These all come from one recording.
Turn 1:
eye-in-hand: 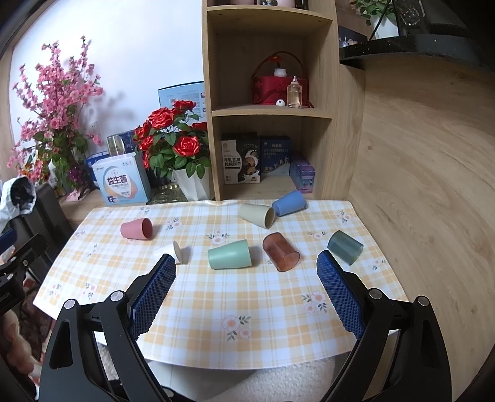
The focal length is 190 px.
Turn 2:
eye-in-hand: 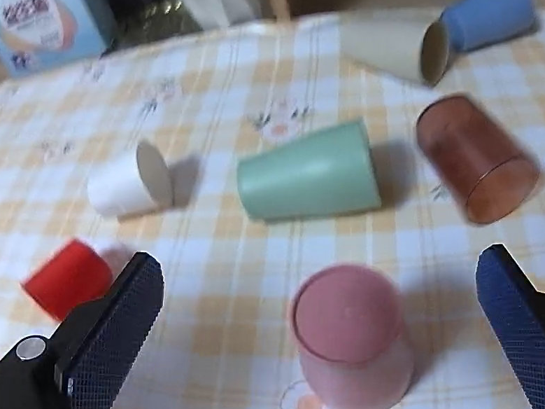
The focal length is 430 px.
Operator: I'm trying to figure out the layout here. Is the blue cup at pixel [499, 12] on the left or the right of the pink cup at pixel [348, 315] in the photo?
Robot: Right
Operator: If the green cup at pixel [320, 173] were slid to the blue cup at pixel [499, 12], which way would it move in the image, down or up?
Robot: Up
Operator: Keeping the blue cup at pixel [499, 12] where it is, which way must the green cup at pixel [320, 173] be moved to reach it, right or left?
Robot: Right
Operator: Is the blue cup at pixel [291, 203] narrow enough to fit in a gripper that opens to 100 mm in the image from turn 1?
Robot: Yes
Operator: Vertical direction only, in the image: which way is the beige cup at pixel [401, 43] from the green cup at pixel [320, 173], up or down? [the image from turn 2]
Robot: Up
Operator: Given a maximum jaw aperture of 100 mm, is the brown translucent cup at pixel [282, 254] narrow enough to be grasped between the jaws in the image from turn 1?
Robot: Yes
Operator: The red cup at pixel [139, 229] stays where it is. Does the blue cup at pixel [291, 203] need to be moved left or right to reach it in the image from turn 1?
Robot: Left
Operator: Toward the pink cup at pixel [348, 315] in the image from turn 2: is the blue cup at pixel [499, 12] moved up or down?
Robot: Down
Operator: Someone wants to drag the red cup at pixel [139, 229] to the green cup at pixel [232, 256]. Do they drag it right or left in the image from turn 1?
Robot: Right
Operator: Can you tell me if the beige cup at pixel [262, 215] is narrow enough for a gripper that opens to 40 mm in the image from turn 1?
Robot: No
